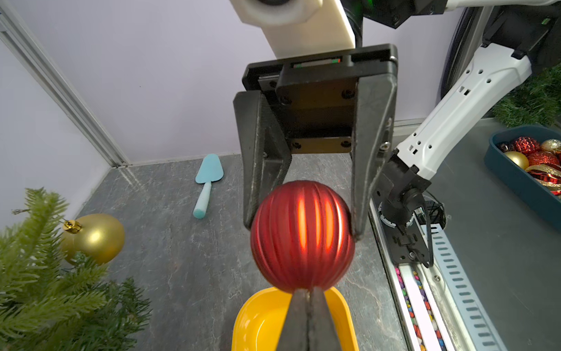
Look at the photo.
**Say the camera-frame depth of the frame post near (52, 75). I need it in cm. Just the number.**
60.2

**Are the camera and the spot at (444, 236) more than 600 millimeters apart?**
Nope.

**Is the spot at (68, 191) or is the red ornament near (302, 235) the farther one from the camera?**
spot at (68, 191)

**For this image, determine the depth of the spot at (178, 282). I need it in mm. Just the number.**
465

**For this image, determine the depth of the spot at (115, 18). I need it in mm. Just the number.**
532

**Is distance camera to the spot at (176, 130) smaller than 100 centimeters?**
Yep.

